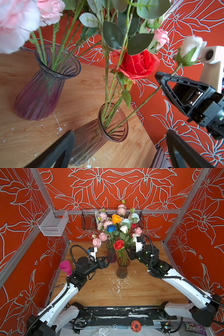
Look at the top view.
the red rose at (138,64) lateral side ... Right
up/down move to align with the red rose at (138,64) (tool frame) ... Up by 5 cm
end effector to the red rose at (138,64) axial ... 8 cm
